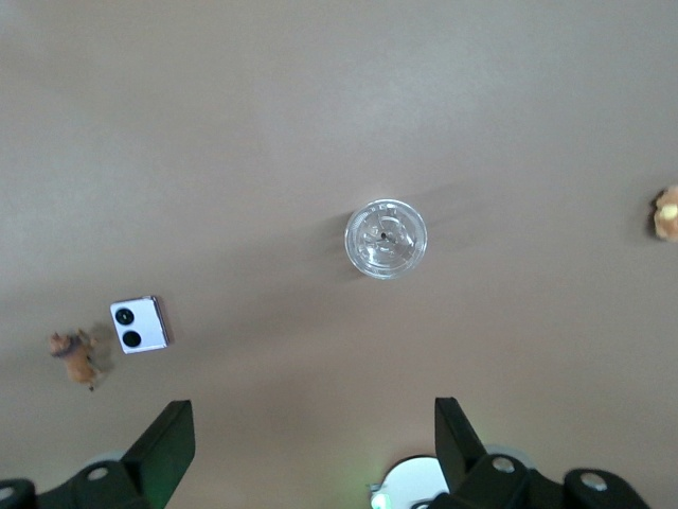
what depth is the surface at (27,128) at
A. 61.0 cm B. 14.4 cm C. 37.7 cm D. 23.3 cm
A. 61.0 cm
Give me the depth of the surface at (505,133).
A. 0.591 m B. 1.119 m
A. 0.591 m
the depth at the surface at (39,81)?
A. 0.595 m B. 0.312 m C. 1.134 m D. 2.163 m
A. 0.595 m
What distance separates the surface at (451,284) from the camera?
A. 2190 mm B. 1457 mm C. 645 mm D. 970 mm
C. 645 mm
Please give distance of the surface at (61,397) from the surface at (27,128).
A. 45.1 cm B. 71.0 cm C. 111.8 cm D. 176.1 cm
A. 45.1 cm
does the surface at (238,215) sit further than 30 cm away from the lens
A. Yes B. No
A. Yes
